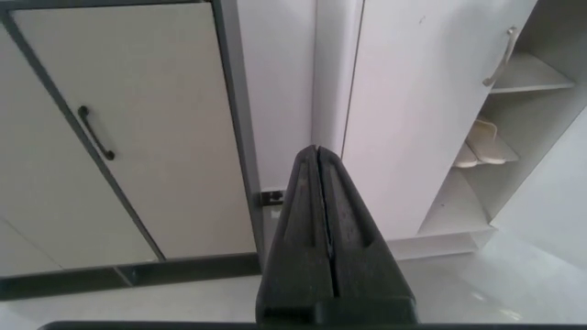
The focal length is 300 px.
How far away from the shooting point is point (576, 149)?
62.3 cm

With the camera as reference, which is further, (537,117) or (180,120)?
(537,117)

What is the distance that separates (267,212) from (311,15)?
26.28 inches

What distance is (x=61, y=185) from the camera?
56.8 cm

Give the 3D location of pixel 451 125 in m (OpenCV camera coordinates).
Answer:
(0.299, -0.082, 0.557)

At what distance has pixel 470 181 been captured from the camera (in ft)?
3.10

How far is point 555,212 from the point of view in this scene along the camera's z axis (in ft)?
2.37

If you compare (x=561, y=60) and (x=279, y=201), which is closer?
(x=561, y=60)

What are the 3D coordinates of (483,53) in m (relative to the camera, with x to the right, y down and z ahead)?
(0.297, -0.179, 0.459)

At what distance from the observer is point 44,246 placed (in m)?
0.69

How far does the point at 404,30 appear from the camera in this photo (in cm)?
42.2

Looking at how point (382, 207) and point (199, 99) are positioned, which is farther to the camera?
point (382, 207)

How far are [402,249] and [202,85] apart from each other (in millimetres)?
782

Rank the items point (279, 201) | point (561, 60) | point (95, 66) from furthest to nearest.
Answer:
point (279, 201)
point (561, 60)
point (95, 66)

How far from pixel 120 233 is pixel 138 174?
8.34 inches

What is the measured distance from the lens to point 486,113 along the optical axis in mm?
856

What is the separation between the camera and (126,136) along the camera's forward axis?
0.51m

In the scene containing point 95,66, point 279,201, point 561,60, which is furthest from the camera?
point 279,201

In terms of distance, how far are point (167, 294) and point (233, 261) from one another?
8.96 inches

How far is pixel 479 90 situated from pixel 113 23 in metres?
0.57

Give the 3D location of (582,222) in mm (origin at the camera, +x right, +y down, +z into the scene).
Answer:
(689, 127, 702)

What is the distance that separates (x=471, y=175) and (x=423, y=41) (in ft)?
2.16

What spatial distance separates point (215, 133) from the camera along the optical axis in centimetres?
52.3
